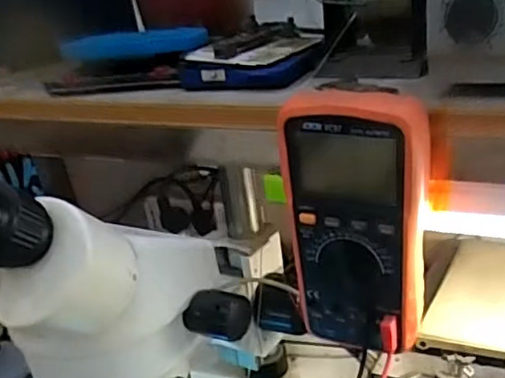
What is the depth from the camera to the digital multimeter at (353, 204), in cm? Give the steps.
Opposite edges: (356, 91), (356, 348)
True size across the line of sight ~ 16.8 cm
Size in pixels = 348 - 91 = 257 px
Focal length ~ 590 px
Depth = focal length * true size / size in pixels = 590 * 16.8 / 257 = 38.6 cm
